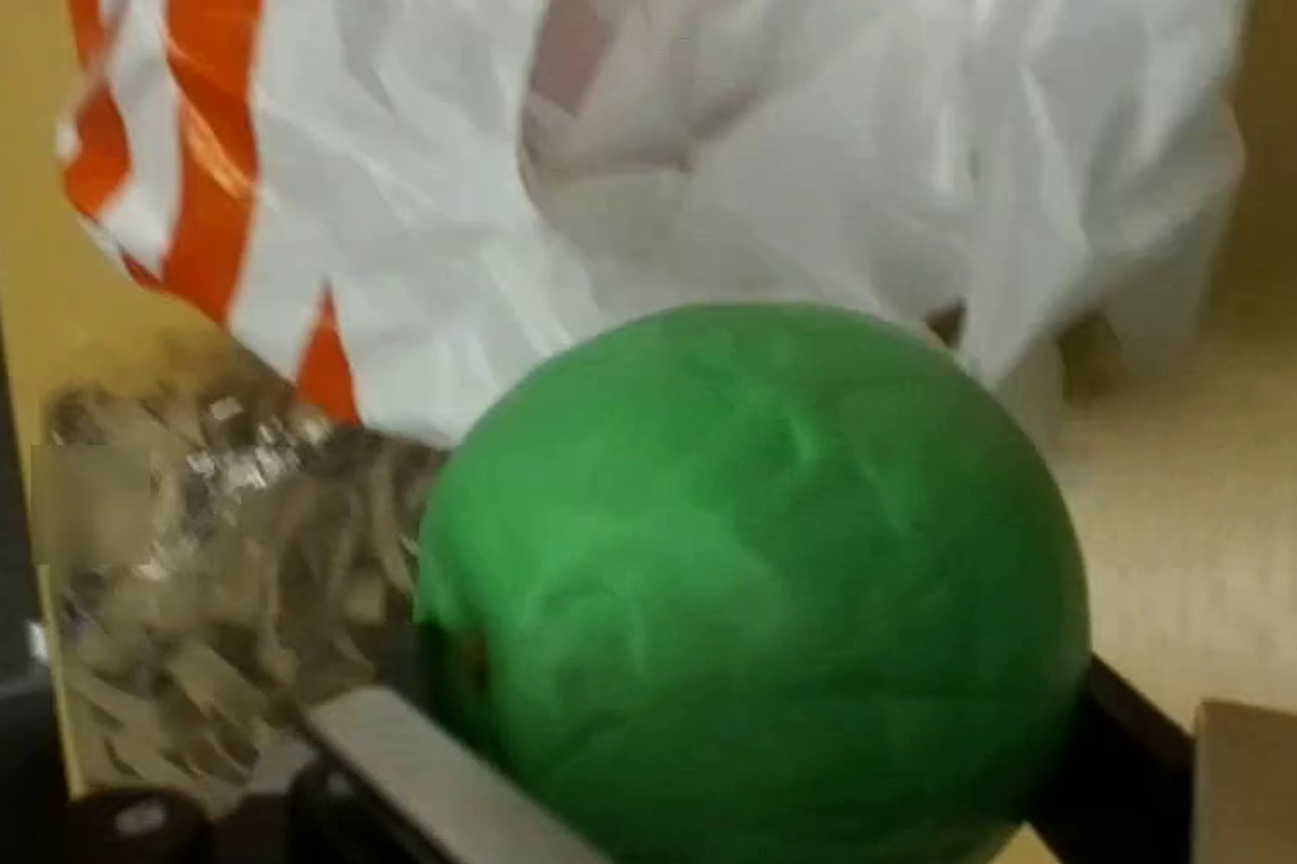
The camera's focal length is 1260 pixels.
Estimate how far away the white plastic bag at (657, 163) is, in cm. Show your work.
Real size ~ 27.1 cm
Edges: (67, 163), (1239, 163)
Size in pixels = 1239 - 67 = 1172 px
Distance from the camera = focal length * real size / size in pixels = 1260 * 27.1 / 1172 = 29.1 cm
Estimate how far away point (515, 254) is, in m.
0.280
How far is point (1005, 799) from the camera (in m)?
0.128
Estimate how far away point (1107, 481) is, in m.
0.334
